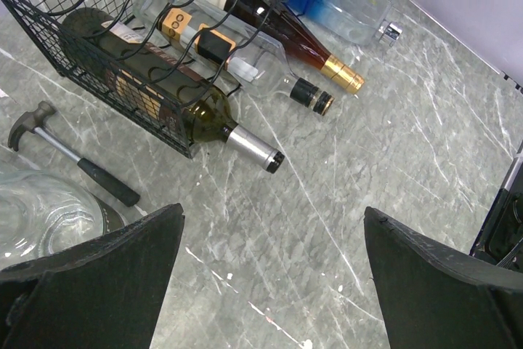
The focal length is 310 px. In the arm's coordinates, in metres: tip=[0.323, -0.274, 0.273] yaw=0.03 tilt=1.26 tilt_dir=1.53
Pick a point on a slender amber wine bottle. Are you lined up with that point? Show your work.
Slender amber wine bottle: at (205, 120)
Going straight down, the gripper lands at: (235, 263)
Gap right in the image ≈ -0.050 m
Gap up in the image ≈ 0.151 m
Image right, in the arm's axes = (cos(yaw), sin(yaw)) = (cos(0.03), sin(0.03)) = (1.000, 0.030)
Image up, in the arm's axes = (-sin(yaw), cos(yaw)) = (-0.030, 1.000)
Move = gap right · image right + gap up · image up = -0.050 · (1.000, 0.030) + 0.151 · (-0.030, 1.000) = (-0.055, 0.149) m
New position = tip + move = (0.323, -0.274) + (-0.055, 0.149) = (0.268, -0.125) m
Length of the move = √((-0.055)² + 0.149²) = 0.159 m
Lined up (within 0.02 m)? 0.159 ≥ 0.02, so no
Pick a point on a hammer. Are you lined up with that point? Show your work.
Hammer: at (30, 123)
Going straight down, the gripper lands at: (235, 263)
Gap right in the image ≈ -0.252 m
Gap up in the image ≈ 0.148 m
Image right, in the arm's axes = (cos(yaw), sin(yaw)) = (cos(0.03), sin(0.03)) = (1.000, 0.030)
Image up, in the arm's axes = (-sin(yaw), cos(yaw)) = (-0.030, 1.000)
Move = gap right · image right + gap up · image up = -0.252 · (1.000, 0.030) + 0.148 · (-0.030, 1.000) = (-0.256, 0.140) m
New position = tip + move = (0.323, -0.274) + (-0.256, 0.140) = (0.067, -0.134) m
Length of the move = √((-0.256)² + 0.140²) = 0.292 m
Lined up (within 0.02 m)? 0.292 ≥ 0.02, so no
